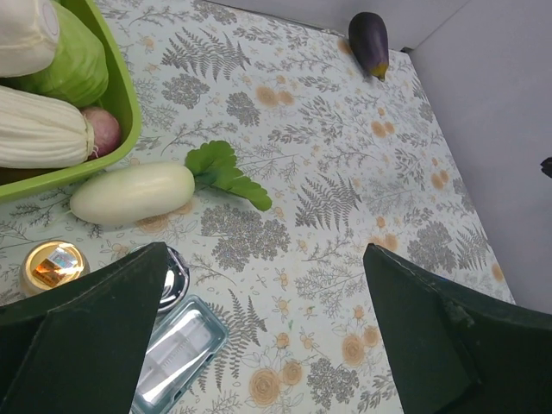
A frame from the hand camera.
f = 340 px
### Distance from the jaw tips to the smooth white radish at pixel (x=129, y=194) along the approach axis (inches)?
5.7

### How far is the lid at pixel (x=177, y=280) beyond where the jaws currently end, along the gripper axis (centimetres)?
9.0

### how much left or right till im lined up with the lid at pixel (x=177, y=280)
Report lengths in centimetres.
9.7 to the left

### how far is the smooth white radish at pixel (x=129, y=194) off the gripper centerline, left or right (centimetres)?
13.9 to the left

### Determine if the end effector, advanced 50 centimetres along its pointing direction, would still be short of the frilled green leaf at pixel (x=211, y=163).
No

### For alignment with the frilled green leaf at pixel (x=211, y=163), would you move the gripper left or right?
left

